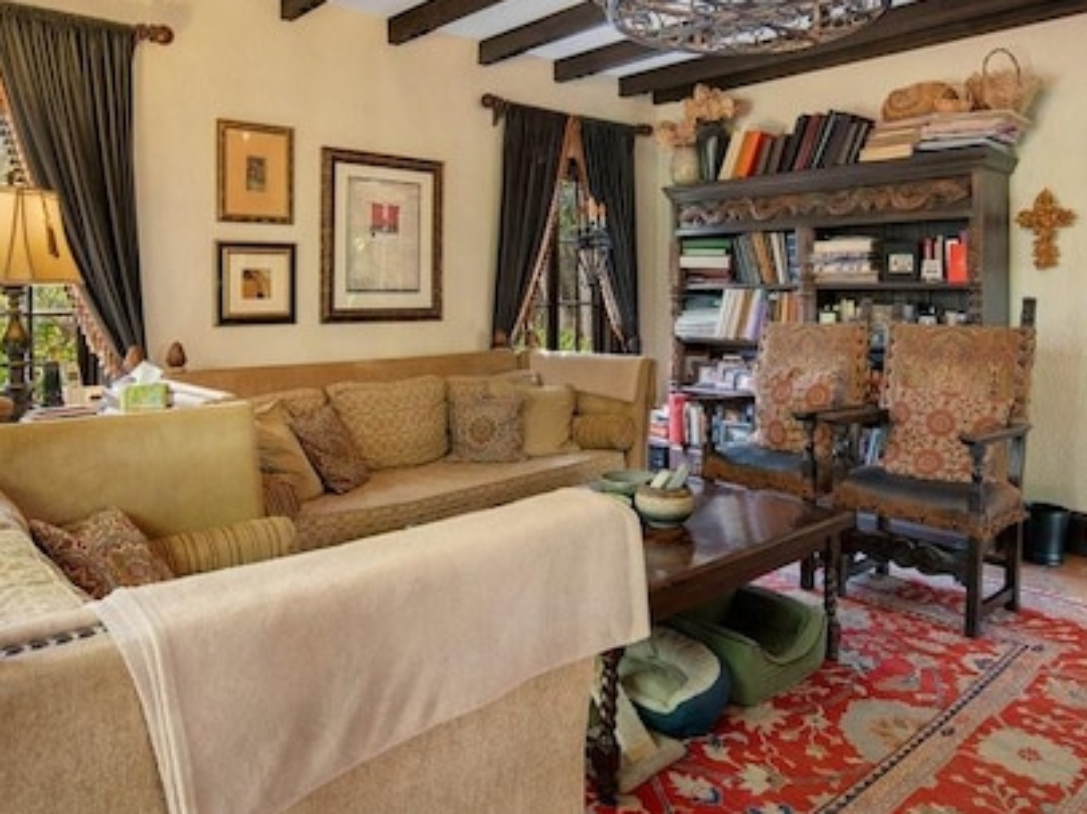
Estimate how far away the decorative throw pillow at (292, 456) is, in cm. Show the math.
Opposite edges: (256, 400), (305, 501)
Real size ≈ 42.4 cm
Apparent size = sqrt((305 - 256)^2 + (501 - 400)^2) = 112 px
Focal length ≈ 860 px
Distance = focal length * real size / apparent size = 860 * 42.4 / 112 = 325.6 cm
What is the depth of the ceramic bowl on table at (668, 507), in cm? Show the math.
Opposite edges: (632, 505), (696, 505)
Real size ≈ 19.2 cm
Apparent size = 696 - 632 = 64 px
Distance = focal length * real size / apparent size = 860 * 19.2 / 64 = 258.0 cm
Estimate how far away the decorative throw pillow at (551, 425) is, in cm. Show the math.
Opposite edges: (547, 384), (547, 456)
Real size ≈ 34.6 cm
Apparent size = 456 - 384 = 72 px
Distance = focal length * real size / apparent size = 860 * 34.6 / 72 = 413.3 cm
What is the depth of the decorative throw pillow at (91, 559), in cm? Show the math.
Opposite edges: (29, 519), (169, 577)
Real size ≈ 32.2 cm
Apparent size = sqrt((169 - 29)^2 + (577 - 519)^2) = 152 px
Distance = focal length * real size / apparent size = 860 * 32.2 / 152 = 182.2 cm
